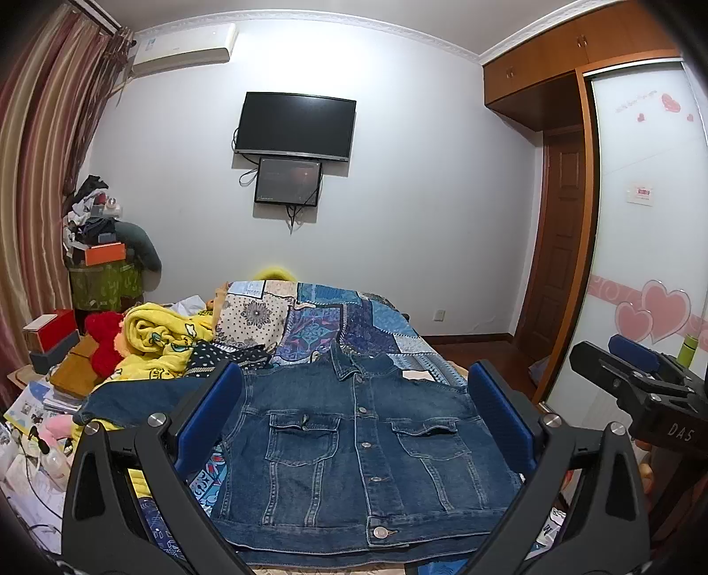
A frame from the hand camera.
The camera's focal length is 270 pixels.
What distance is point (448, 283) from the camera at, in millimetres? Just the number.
2057
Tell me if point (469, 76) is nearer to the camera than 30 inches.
Nope
